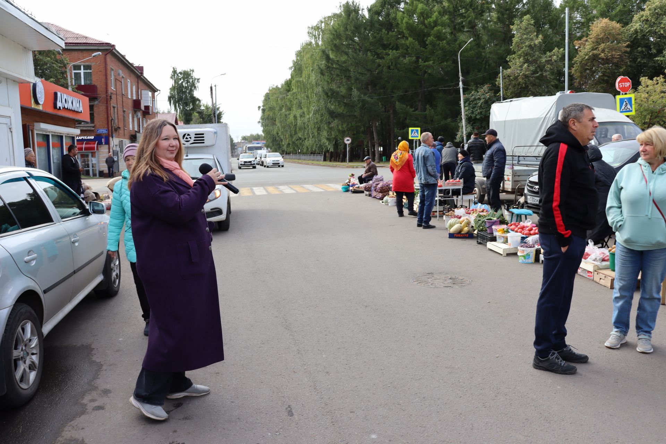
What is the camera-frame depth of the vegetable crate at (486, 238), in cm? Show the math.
Edge pixels: (476, 237), (496, 238)
Physical size across the view ~ 35.7 cm
Size in the image = sqrt((496 - 476)**2 + (238 - 237)**2) = 20 px
Focal length ~ 560 px
Depth = focal length * physical size / size in the image = 560 * 35.7 / 20 = 999.6 cm
